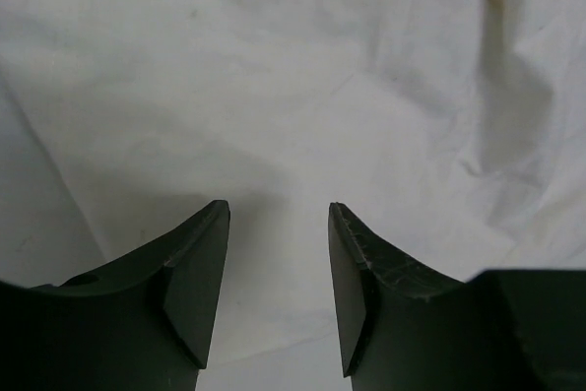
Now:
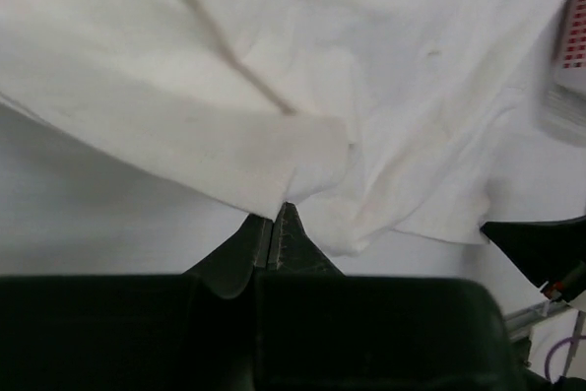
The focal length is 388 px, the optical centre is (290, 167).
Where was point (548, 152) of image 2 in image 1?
out of view
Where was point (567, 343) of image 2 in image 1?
out of view
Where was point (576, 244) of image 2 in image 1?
out of view
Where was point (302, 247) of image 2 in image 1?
on the gripper
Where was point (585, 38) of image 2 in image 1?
out of view
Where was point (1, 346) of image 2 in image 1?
on the gripper
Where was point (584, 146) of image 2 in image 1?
out of view
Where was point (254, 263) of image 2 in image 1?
on the gripper
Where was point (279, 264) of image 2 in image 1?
on the gripper
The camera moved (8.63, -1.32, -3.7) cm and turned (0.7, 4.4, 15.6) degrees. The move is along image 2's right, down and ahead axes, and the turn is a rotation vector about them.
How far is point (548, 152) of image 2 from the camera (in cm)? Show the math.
In image 1: out of view, so can't triangulate
Estimated depth ≈ 54.4 cm
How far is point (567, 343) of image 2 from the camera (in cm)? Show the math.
In image 1: out of view, so can't triangulate
Estimated depth ≈ 73.5 cm
